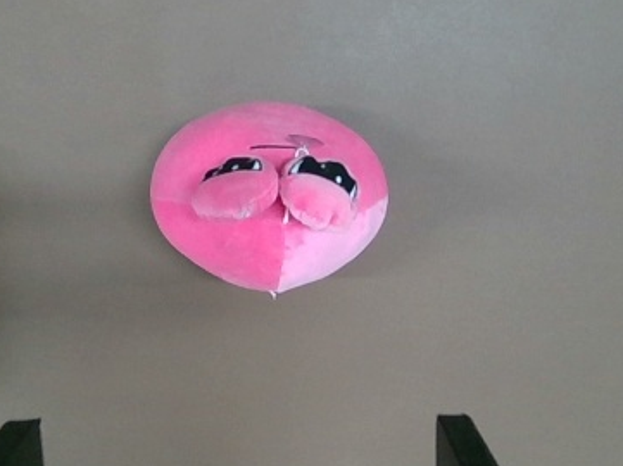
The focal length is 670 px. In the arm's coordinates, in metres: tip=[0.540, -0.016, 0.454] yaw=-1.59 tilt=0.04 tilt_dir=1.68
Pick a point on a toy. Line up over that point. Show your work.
Toy: pixel (268, 190)
Spot straight below the gripper: (283, 218)
Error right in the image ≈ -0.008 m
Error up in the image ≈ 0.024 m
Image right, in the arm's axes = (cos(yaw), sin(yaw)) = (cos(-1.59), sin(-1.59)) = (-0.019, -1.000)
Image up, in the arm's axes = (-sin(yaw), cos(yaw)) = (1.000, -0.019)
Move = error right × image right + error up × image up = -0.008 × (-0.019, -1.000) + 0.024 × (1.000, -0.019) = (0.024, 0.008) m
Goal = tip + move = (0.540, -0.016) + (0.024, 0.008) = (0.564, -0.008) m
Length of the move = √(0.024² + 0.008²) = 0.025 m
Lined up before moving (within 0.02 m)? 0.025 ≥ 0.02, so no
